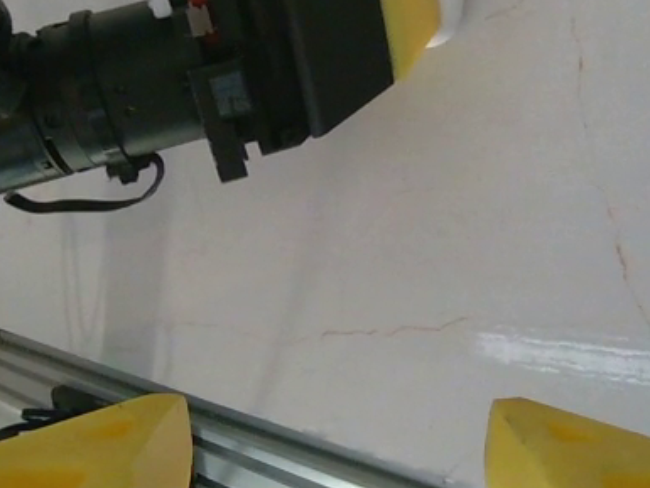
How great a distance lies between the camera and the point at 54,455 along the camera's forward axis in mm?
74

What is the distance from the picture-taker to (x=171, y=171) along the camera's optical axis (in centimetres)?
43.3

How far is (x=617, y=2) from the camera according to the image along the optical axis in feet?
0.760

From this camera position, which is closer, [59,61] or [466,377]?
[59,61]

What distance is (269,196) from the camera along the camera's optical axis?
37.8cm

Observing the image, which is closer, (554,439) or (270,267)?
(554,439)

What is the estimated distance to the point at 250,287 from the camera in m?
0.408

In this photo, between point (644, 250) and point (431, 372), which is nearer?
point (644, 250)

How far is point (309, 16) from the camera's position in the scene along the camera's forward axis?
0.721 feet

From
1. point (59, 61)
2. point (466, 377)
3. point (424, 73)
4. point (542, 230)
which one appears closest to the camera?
point (59, 61)

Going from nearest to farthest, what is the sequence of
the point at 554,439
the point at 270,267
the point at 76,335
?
the point at 554,439
the point at 270,267
the point at 76,335

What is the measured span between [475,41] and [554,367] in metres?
0.141

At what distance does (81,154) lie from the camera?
241 millimetres

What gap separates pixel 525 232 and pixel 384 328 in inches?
3.82

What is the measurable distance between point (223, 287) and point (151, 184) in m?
0.092

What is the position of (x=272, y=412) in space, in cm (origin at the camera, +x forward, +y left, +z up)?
(41.8, 3.2, -10.3)

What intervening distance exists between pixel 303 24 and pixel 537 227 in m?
0.128

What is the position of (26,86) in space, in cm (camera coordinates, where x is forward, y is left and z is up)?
(22.7, 10.4, 5.5)

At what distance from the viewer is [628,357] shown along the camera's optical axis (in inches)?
10.20

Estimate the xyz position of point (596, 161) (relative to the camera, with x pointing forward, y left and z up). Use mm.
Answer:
(250, -104, 32)

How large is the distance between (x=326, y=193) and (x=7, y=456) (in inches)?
11.07

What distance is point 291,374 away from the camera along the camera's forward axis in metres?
0.399

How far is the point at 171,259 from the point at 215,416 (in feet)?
0.365
